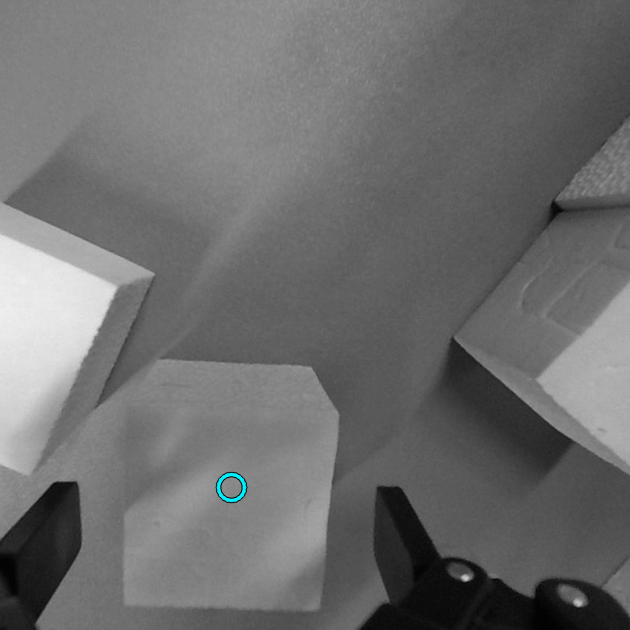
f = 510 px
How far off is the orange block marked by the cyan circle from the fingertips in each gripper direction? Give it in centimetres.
Looks like 0.2 cm to the right, 1.7 cm up and 1.9 cm back.
